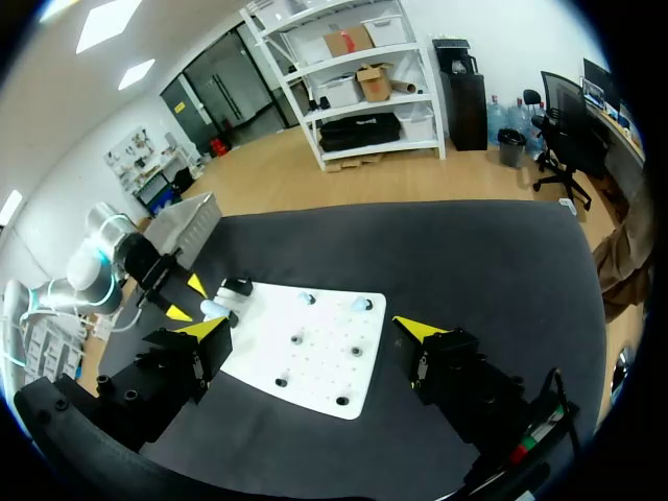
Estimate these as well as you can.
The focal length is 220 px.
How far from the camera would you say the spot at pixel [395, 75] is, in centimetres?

Roughly 141 centimetres.

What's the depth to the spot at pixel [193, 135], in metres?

3.68 metres from the camera.

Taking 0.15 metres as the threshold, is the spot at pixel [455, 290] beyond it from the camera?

Yes

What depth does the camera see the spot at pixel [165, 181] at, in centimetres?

Estimated at 315 centimetres.

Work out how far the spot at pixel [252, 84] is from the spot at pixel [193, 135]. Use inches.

The distance is about 69 inches.

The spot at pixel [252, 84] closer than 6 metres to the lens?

Yes

